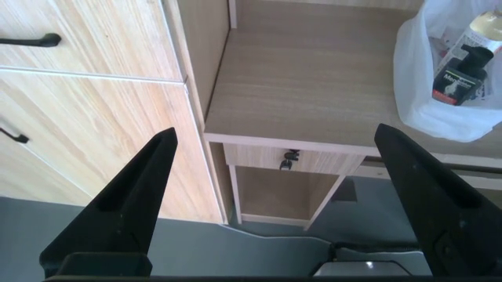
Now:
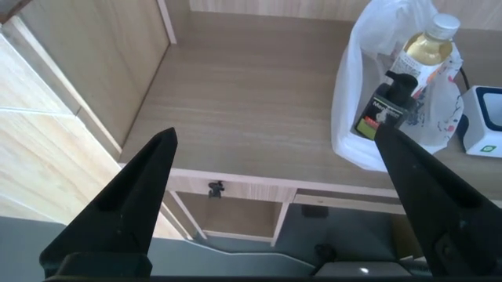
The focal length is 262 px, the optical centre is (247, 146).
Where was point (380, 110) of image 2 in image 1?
[450, 82]
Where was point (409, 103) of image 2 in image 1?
[480, 74]
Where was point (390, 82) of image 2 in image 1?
[461, 56]
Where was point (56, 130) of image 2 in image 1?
[157, 100]
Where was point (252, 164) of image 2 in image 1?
[329, 134]
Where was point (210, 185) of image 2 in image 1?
[286, 155]
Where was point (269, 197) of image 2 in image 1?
[332, 169]
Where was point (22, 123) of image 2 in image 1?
[127, 93]
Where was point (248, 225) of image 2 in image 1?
[284, 208]
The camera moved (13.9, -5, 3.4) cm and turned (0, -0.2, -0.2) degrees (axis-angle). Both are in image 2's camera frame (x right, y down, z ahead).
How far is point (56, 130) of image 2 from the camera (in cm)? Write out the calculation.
In image 1: (157, 100)
Lens distortion: small
With the camera's turn undone = (157, 100) rotated by (0, 0.2, 0.2) degrees = (158, 100)
Disparity in x = 158 - 56 = 102 px
Pixels from centre = 158 - 247 = -89 px
Depth = (focal length * move right - pixels from centre * move ahead) / disparity = (262 * 13.9 - (-89) * 3.4) / 102 = (3641.8 - (-302.6)) / 102 = 3944.4 / 102 = 38.7 cm
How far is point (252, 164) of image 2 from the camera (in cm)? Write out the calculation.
In image 1: (329, 134)
Lens distortion: small
With the camera's turn undone = (329, 134) rotated by (0, 0.2, 0.2) degrees = (330, 134)
Disparity in x = 330 - 252 = 78 px
Pixels from centre = 330 - 247 = 83 px
Depth = (focal length * move right - pixels from centre * move ahead) / disparity = (262 * 13.9 - 83 * 3.4) / 78 = (3641.8 - 282.2) / 78 = 3359.6 / 78 = 43.1 cm
